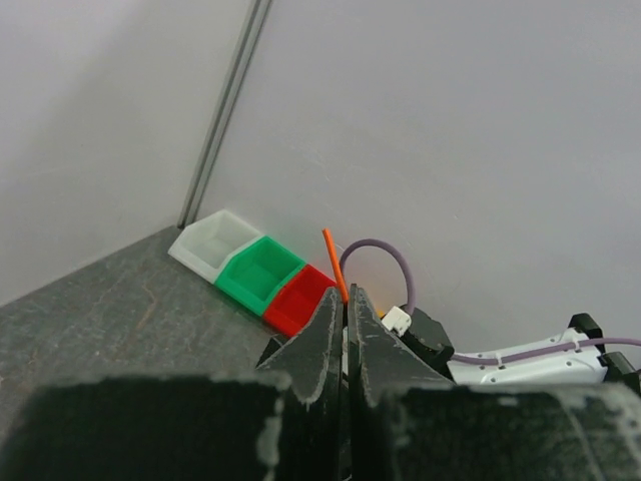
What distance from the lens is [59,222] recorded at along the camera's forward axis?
2.387 feet

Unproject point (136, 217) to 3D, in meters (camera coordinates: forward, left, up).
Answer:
(0.915, 0.376, 0.047)

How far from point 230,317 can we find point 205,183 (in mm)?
337

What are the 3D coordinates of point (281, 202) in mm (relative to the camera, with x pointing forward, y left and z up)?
(990, 85, 85)

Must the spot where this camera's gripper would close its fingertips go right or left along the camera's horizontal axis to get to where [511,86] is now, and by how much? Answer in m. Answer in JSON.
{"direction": "right", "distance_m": 0.326}

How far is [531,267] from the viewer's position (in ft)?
2.705

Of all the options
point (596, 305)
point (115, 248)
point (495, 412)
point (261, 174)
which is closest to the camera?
point (495, 412)

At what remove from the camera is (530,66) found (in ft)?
2.320

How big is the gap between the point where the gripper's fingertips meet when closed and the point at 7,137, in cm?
59.5

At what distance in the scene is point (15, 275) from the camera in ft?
2.324

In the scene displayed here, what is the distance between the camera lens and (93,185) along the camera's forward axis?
74.7 cm

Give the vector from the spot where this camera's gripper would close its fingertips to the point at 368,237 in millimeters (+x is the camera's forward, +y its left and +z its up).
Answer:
(791, -97, 25)

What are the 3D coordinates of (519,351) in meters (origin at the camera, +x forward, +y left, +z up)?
(0.494, -0.236, -0.131)

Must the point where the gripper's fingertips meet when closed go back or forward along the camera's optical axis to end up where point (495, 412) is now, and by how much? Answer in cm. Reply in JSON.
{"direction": "back", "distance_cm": 11.6}

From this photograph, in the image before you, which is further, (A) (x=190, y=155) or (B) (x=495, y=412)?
(A) (x=190, y=155)

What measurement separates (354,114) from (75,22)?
478 mm

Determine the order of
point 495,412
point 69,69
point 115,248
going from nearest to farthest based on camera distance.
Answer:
point 495,412 → point 69,69 → point 115,248

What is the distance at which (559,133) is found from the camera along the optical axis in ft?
2.378

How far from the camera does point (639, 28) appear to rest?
2.072 feet

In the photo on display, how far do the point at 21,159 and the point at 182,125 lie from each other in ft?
1.060

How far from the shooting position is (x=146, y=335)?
78.0cm

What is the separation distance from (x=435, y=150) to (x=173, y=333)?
59.7 cm

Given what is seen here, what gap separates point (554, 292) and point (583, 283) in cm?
5.5

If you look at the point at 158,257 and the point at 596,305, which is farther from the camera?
the point at 158,257

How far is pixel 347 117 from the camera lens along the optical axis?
86.2cm

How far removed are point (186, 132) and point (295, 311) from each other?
1.466 feet

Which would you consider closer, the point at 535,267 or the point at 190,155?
the point at 535,267
